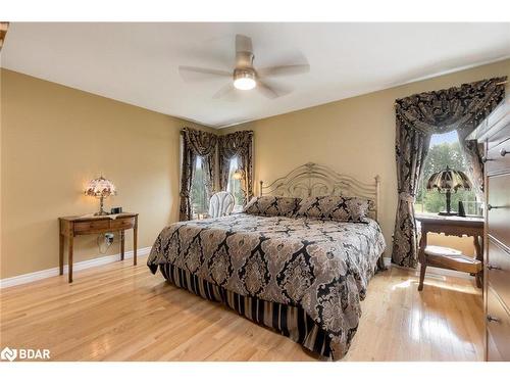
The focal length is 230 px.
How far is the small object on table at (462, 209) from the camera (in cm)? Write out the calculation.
Edges: (461, 200), (461, 216)
Physical span: about 18.6 cm
Span in pixels = 216 - 200 = 16 px
Depth = focal length * physical span / span in pixels = 230 * 18.6 / 16 = 267.4 cm
